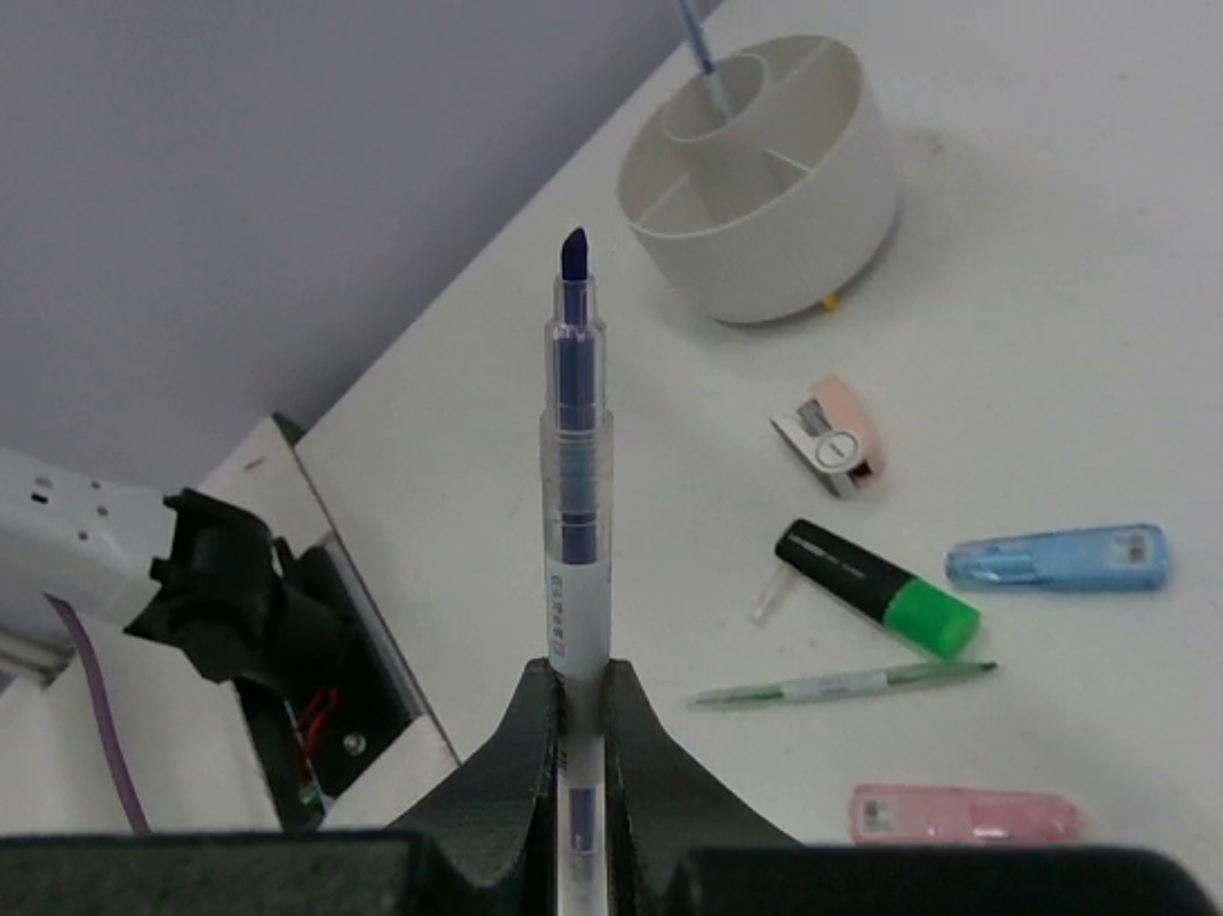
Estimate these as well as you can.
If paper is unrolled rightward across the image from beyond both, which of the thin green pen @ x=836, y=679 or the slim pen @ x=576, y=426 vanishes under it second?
the thin green pen
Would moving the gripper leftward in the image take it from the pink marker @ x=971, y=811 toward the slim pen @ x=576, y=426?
yes
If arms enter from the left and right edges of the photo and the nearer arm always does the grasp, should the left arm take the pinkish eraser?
no
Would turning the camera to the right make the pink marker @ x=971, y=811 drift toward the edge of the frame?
no
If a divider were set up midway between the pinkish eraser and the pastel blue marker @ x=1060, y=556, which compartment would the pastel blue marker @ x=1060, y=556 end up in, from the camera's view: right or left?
right
